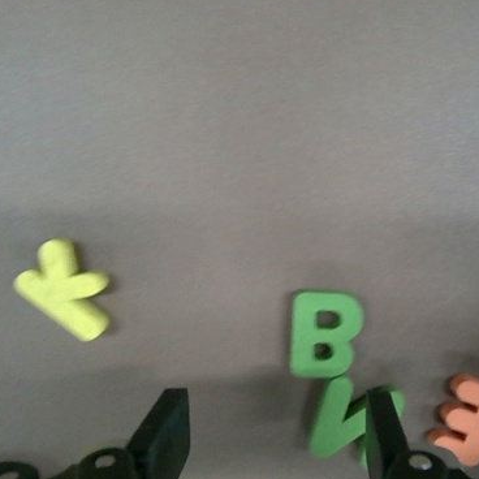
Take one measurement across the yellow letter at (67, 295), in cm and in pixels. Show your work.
Physical size ≈ 2.1 cm
Opposite edges: (50, 318), (85, 272)
Size in pixels = √((85 - 50)² + (318 - 272)²) = 58 px
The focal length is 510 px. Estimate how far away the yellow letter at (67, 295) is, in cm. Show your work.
Depth = focal length × physical size / size in pixels = 510 × 2.1 / 58 = 18.5 cm
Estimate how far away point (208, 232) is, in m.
0.182
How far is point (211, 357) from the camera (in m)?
0.187
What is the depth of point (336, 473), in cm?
19.5
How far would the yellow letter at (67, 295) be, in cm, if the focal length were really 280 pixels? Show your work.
Depth = focal length × physical size / size in pixels = 280 × 2.1 / 58 = 10.1 cm
